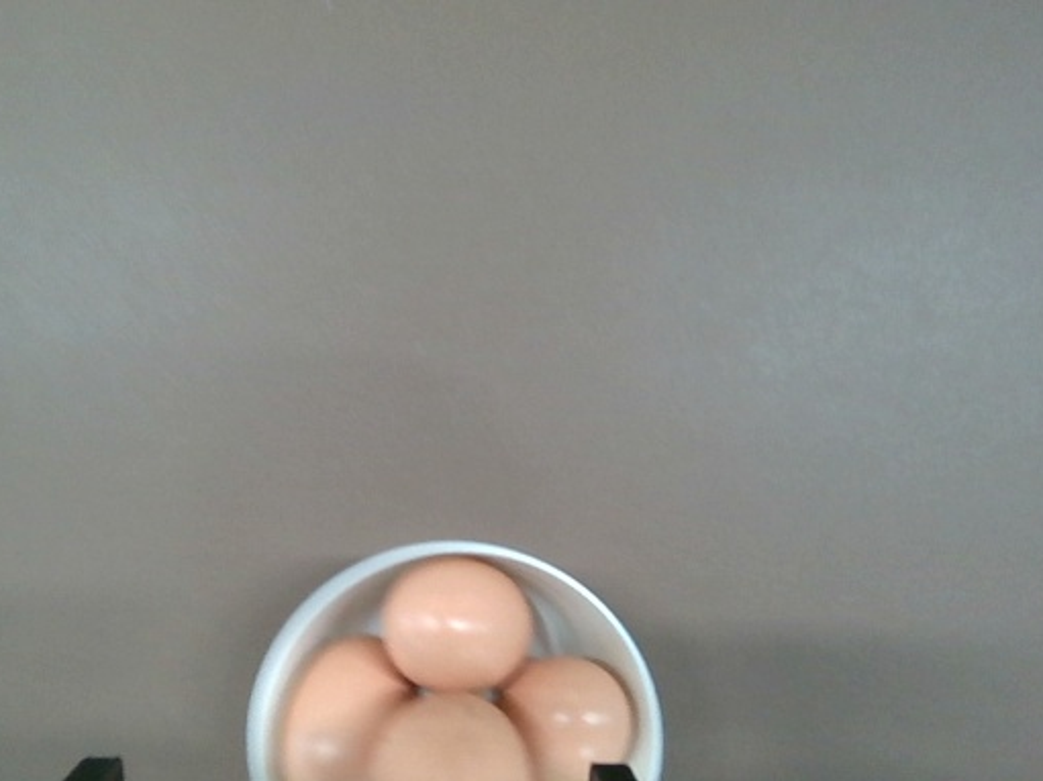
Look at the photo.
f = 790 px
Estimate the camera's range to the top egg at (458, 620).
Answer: 8.7 inches
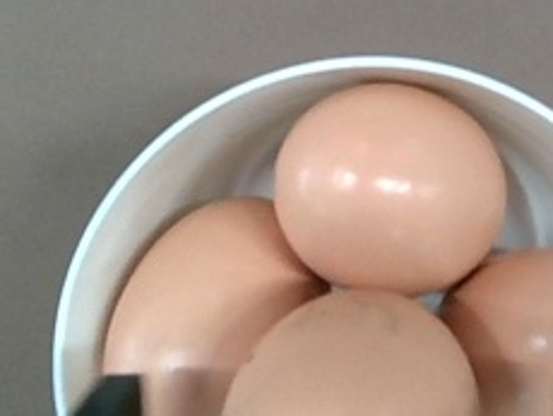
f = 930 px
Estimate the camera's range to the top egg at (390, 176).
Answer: 6.4 inches
